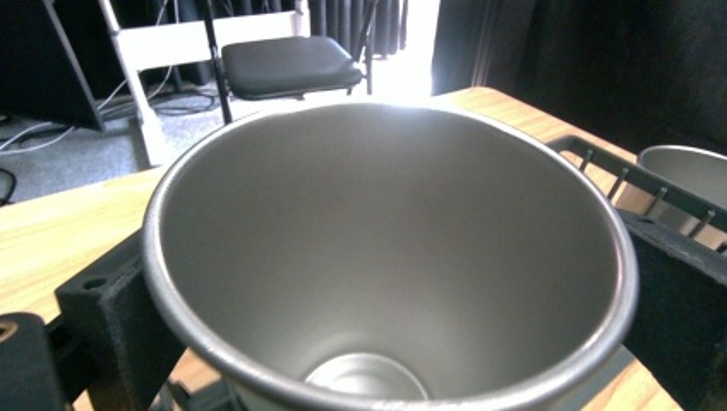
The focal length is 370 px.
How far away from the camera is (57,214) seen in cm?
29.7

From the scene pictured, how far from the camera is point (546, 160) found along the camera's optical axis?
0.267ft

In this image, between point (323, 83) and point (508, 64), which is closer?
point (323, 83)

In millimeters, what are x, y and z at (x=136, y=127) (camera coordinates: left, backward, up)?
(1003, -1632, 346)

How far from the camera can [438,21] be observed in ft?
4.17

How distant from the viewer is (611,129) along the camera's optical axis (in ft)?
3.87

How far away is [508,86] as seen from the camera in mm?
1459

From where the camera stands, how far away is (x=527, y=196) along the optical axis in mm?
85

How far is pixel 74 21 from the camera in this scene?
1.54 meters

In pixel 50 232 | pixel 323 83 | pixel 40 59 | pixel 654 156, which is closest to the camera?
pixel 654 156

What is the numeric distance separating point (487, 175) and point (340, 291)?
0.05m

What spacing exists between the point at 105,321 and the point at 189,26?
172.0 cm

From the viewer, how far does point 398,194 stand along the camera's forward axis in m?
0.10

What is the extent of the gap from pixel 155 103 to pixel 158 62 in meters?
0.35

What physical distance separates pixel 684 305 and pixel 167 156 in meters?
1.59

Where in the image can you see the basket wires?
(614,172)

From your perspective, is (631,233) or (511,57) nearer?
(631,233)

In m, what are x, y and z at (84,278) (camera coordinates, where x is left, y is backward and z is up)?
(0.044, -0.059, -0.012)
